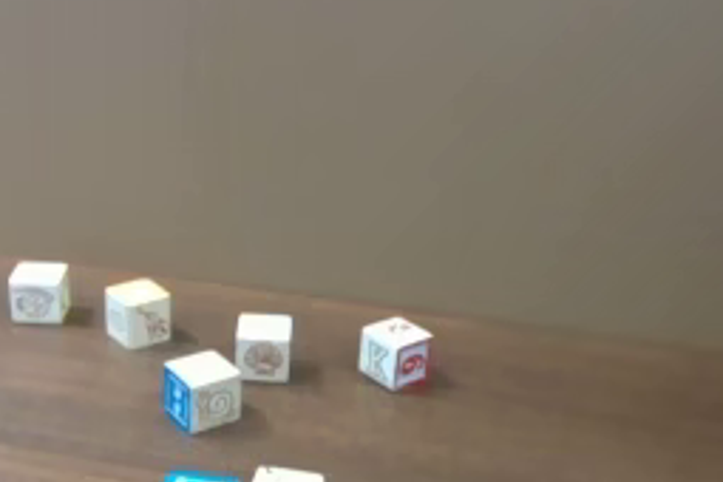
**is the blue-lettered cube at <202, 384> thinner than 60 mm across
Return a boolean.**
True

